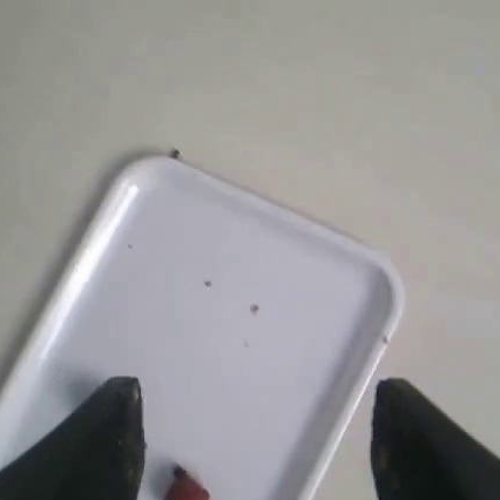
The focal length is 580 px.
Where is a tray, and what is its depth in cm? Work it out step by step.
Pixel: (252, 317)
Opposite edges: (44, 311), (331, 453)
Size in the image = sqrt((331 - 44)**2 + (453 - 311)**2) = 320 px
Physical size ~ 19.4 cm
Distance from the camera = focal length * physical size / size in the image = 580 * 19.4 / 320 = 35.2 cm
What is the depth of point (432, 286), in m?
0.327
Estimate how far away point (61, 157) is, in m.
0.388
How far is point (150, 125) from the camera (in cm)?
37.8
